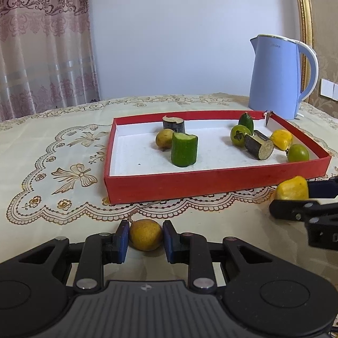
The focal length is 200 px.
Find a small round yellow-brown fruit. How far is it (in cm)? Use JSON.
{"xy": [146, 235], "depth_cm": 13.5}
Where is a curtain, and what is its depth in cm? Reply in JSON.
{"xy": [1, 66], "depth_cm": 62.6}
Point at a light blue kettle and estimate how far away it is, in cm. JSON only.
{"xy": [277, 77], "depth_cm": 38.4}
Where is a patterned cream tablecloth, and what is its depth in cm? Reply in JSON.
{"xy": [41, 165], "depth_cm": 28.5}
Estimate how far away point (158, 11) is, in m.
0.865
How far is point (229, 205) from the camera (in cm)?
19.3
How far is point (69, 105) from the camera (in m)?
1.126
